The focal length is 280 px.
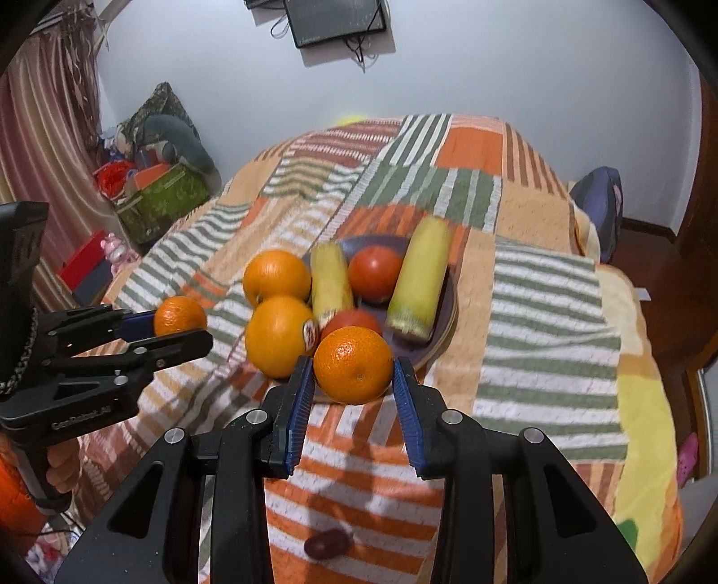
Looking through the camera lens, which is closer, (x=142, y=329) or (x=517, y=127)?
(x=142, y=329)

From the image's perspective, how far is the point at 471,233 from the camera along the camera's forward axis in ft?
1.046

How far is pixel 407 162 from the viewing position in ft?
1.410

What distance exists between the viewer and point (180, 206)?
128.4 centimetres

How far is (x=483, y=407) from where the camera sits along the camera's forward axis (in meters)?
0.169

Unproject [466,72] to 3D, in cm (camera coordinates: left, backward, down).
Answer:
(-48.6, -79.8, -94.7)

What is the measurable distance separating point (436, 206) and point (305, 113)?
3.699 feet

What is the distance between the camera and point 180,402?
21.6 cm

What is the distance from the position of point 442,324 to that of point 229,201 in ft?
1.589

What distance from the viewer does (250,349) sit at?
20.0 centimetres

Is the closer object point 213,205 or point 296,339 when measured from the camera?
point 296,339

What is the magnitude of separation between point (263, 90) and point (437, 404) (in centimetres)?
148.3

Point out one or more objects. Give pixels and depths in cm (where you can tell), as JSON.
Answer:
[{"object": "small dark red fruit", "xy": [327, 544]}, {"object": "purple plate", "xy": [442, 335], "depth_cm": 19.2}]

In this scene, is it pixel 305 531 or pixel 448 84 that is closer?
pixel 305 531

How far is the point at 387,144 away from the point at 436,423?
529 mm

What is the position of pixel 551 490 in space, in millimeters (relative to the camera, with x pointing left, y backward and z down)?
(-53, -45, 51)

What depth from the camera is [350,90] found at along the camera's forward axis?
98.9cm

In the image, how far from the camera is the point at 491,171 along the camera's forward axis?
0.368 metres
